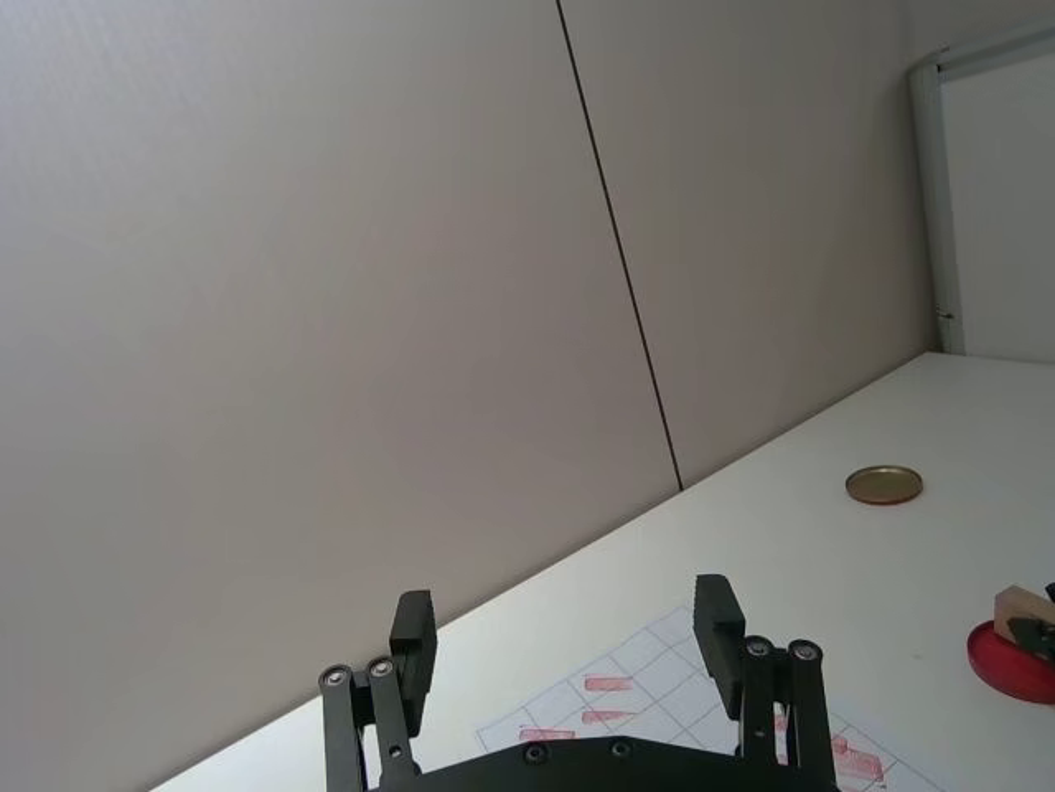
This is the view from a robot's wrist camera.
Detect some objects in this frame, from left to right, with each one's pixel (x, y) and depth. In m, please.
white grid paper: [670, 697], 0.444 m
gold metal lid: [887, 484], 0.624 m
red round lid: [1011, 670], 0.387 m
wooden block: [1016, 601], 0.395 m

